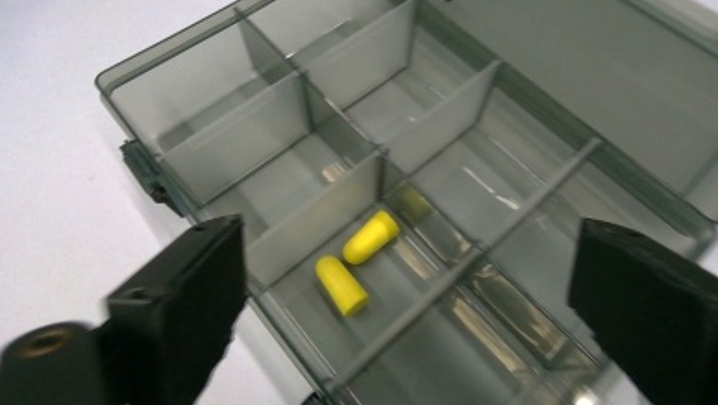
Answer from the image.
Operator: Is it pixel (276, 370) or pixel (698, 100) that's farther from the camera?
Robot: pixel (698, 100)
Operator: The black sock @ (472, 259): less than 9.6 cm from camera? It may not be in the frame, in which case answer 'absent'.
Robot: absent
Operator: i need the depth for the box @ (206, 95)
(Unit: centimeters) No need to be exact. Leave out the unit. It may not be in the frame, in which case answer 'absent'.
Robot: 20
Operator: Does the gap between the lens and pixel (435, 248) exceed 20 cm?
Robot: No.
